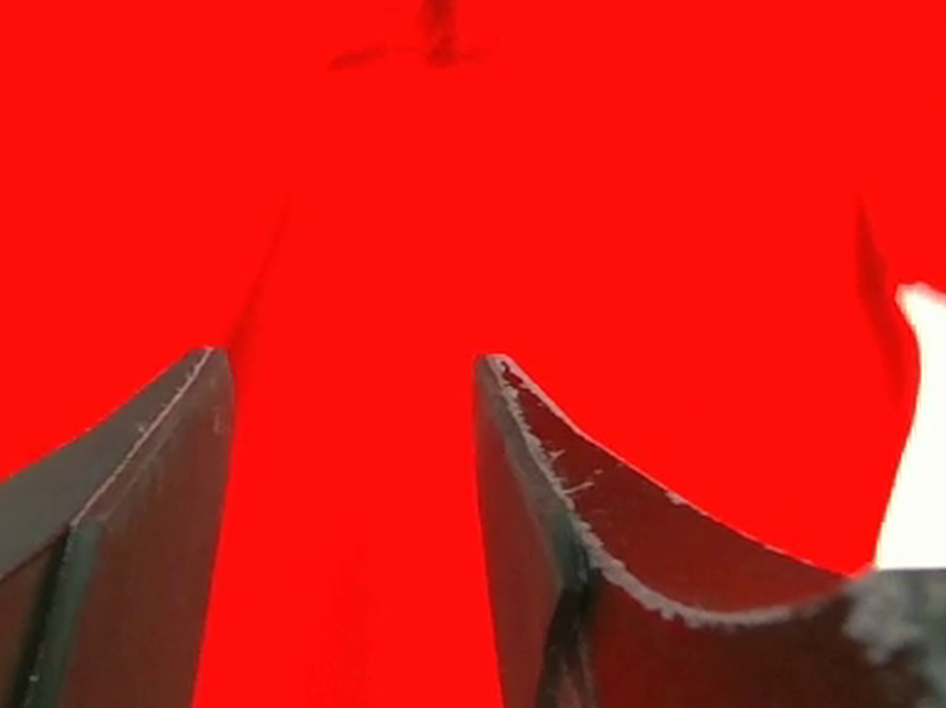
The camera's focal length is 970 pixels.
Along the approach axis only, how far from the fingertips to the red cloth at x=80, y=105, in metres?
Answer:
0.094
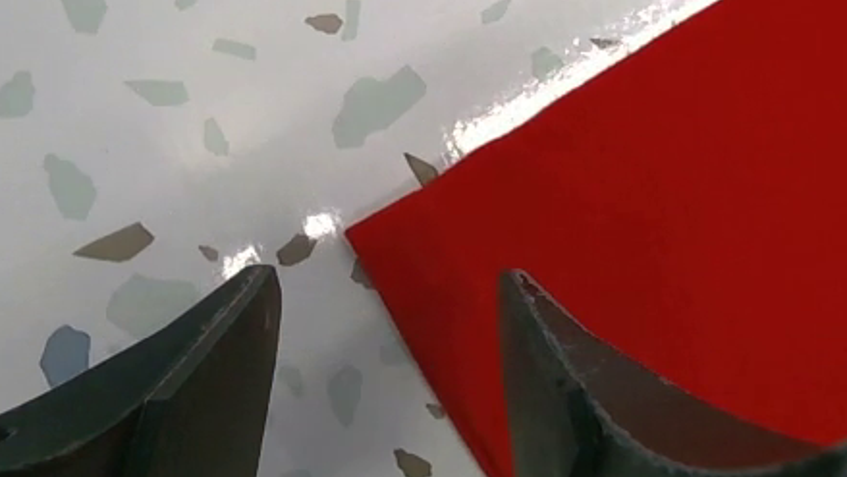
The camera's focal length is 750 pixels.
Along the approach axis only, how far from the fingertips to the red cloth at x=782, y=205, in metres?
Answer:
0.036
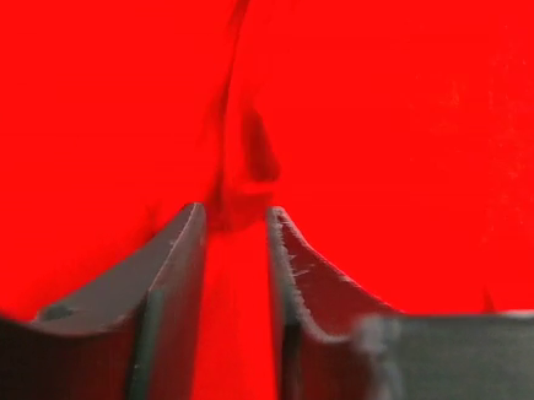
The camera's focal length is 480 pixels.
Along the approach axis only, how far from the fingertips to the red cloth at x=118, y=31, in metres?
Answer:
0.071
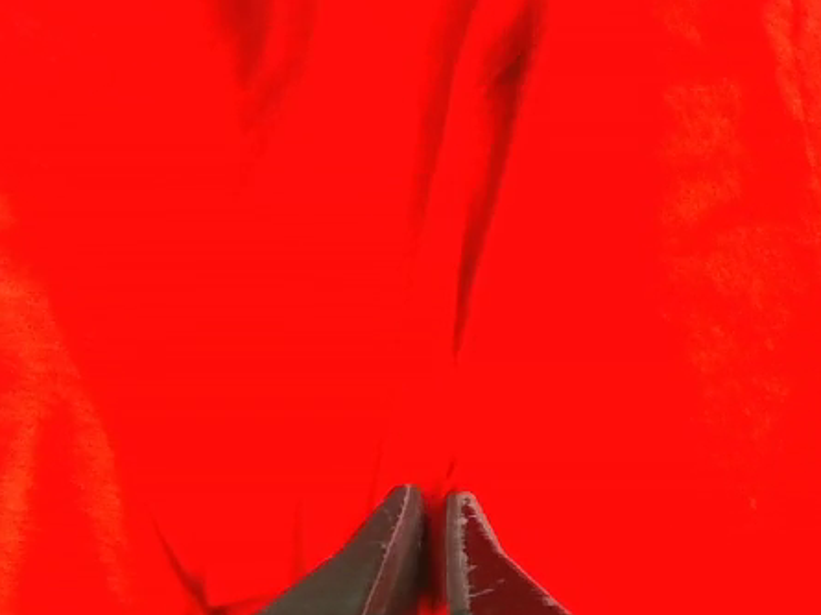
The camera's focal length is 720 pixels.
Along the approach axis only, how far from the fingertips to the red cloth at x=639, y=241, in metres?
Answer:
0.061
